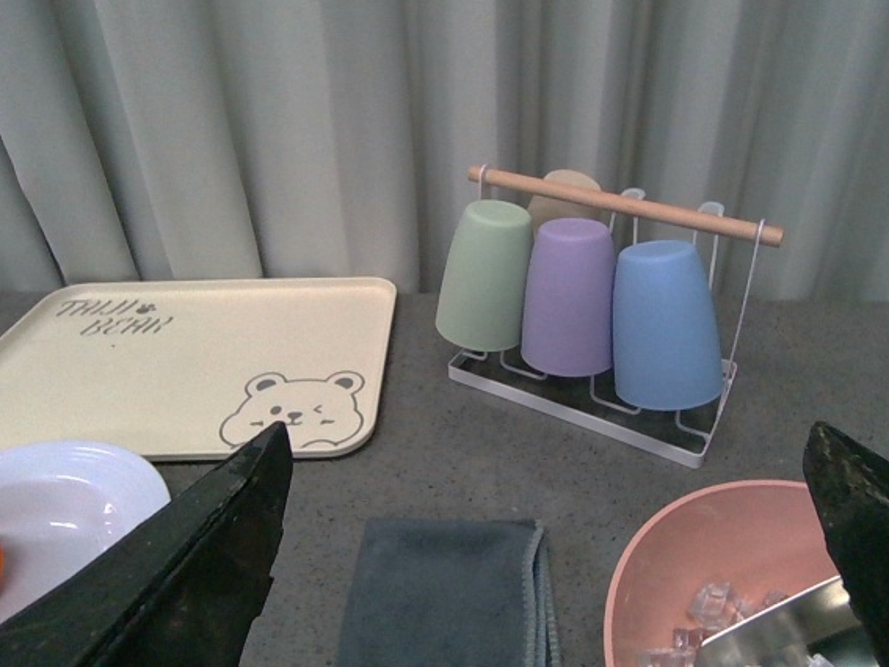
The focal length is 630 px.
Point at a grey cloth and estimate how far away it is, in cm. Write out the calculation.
Location: (447, 592)
Endpoints: (350, 592), (551, 592)
Span in the image = 551 − 350 = 201 px
Actual span ≈ 12.3 cm
Depth = focal length × actual span / span in the image = 630 × 12.3 / 201 = 38.6 cm
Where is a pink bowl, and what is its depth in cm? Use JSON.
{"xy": [751, 534], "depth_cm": 33.9}
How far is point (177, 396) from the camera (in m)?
0.560
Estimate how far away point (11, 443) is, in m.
0.511
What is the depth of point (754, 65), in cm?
61.9
